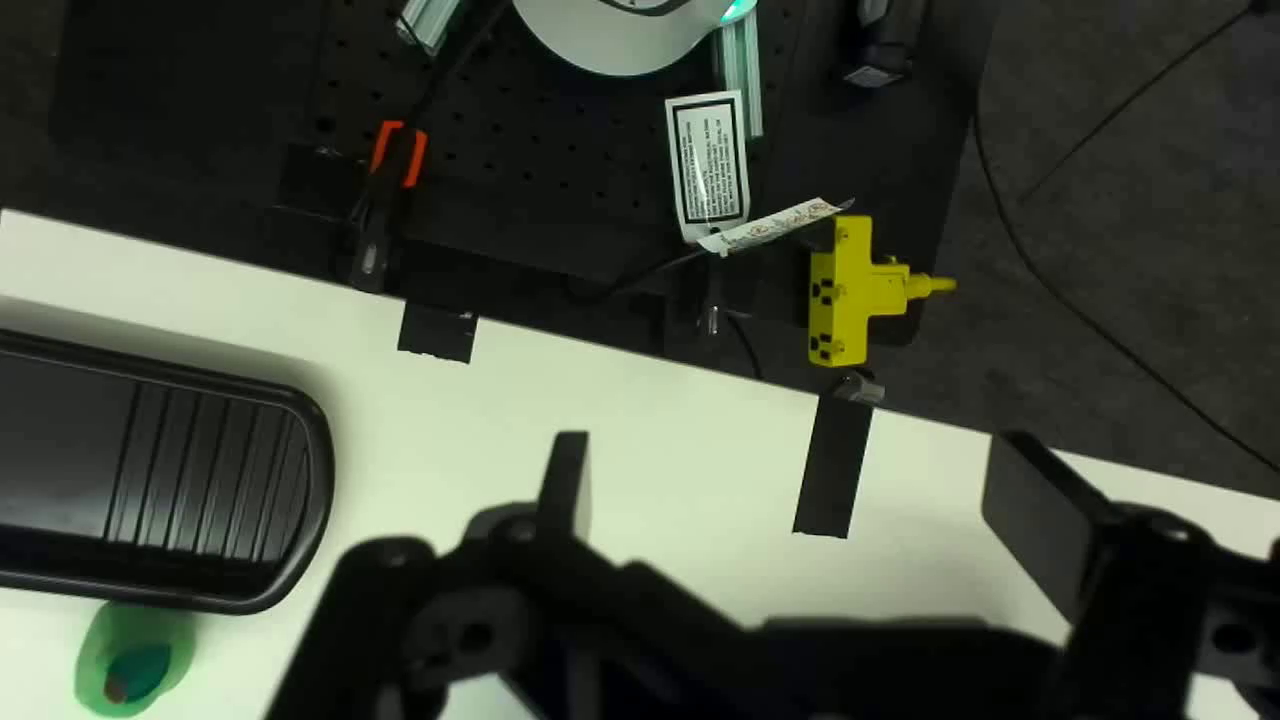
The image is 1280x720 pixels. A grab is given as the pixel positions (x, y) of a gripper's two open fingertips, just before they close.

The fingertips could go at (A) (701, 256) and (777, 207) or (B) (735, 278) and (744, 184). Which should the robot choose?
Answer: B

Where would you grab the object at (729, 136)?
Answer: [[653, 221], [750, 153]]

